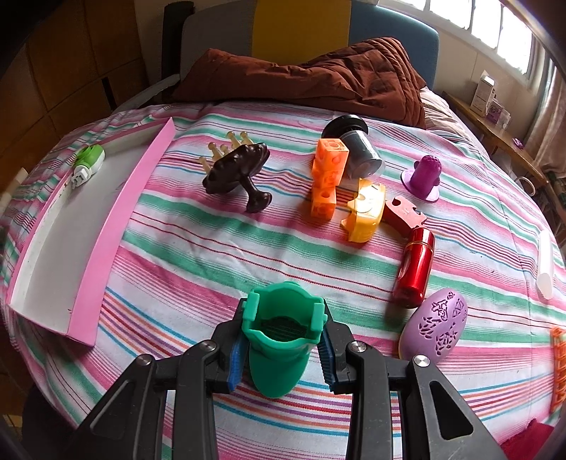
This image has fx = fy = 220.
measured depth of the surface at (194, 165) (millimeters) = 221
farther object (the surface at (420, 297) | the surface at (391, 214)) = surface at (391, 214)
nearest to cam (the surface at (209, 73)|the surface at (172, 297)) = surface at (172, 297)
